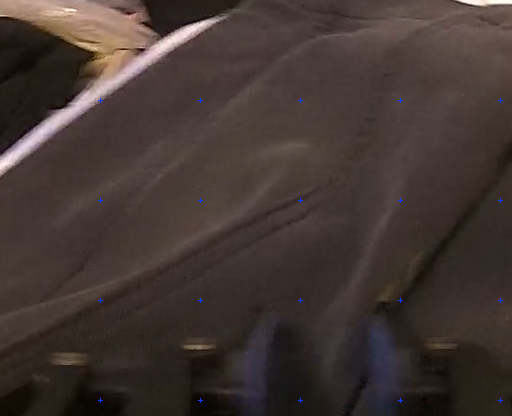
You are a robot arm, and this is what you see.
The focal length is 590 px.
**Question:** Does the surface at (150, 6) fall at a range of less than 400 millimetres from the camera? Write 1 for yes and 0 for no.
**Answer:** 0

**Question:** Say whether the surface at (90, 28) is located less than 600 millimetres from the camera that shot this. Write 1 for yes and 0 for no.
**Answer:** 0

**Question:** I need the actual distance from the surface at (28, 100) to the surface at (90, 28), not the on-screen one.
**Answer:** roughly 174 millimetres

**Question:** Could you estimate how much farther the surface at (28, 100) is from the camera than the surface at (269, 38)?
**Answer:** roughly 611 millimetres

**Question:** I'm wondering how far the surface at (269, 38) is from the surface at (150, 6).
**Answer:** roughly 546 millimetres

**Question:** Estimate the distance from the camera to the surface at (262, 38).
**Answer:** roughly 232 millimetres

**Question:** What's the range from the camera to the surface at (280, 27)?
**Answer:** roughly 233 millimetres

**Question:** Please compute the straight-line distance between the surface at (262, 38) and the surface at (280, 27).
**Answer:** roughly 9 millimetres

